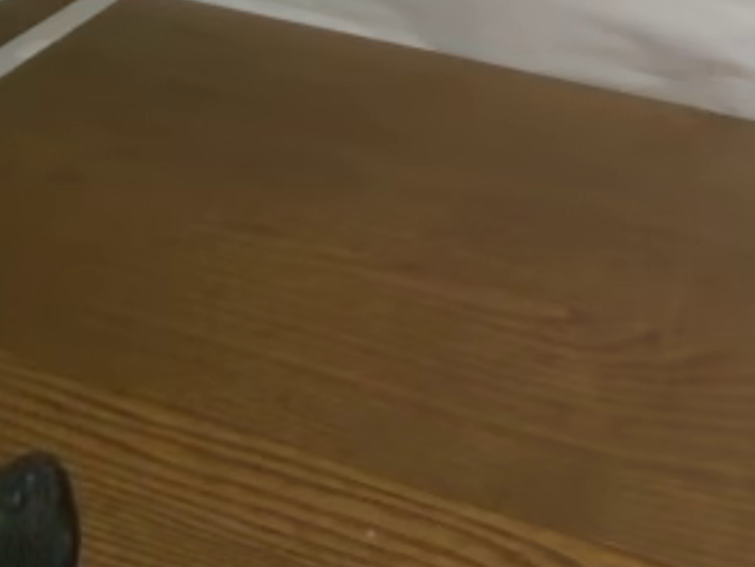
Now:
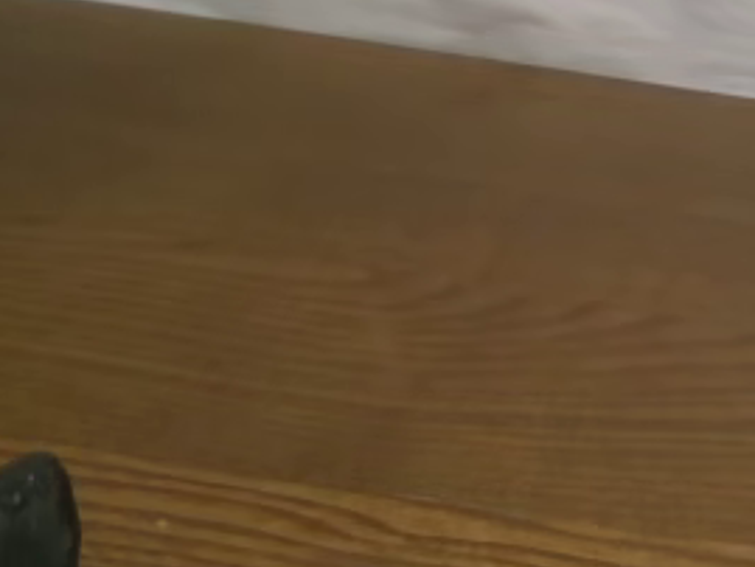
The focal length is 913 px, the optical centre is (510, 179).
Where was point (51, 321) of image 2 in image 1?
[276, 327]
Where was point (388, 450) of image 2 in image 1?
[584, 492]
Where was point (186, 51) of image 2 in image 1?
[399, 80]
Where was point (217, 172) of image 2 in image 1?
[426, 199]
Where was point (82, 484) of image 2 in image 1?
[301, 485]
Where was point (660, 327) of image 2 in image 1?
out of view
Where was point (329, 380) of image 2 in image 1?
[528, 414]
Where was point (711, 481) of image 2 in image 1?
out of view
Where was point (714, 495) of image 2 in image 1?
out of view
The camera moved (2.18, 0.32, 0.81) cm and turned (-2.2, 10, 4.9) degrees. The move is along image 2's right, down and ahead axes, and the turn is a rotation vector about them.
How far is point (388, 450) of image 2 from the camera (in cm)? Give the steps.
In image 1: (584, 492)
Lens distortion: small
Corrected for the turn = (584, 492) rotated by (2.2, -10, -4.9) degrees = (449, 452)
Shift in x = 449 − 388 = 61 px
Pixels from centre = 449 − 510 = -61 px
Depth = (focal length × move right − pixels from centre × move ahead) / shift = (913 × 2.18 − (-61) × 0.81) / 61 = (1990.34 − (-49.41)) / 61 = 2039.75 / 61 = 33.4 cm
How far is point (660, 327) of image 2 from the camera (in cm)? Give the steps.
In image 1: out of view, so can't triangulate
Depth ≈ 40.6 cm
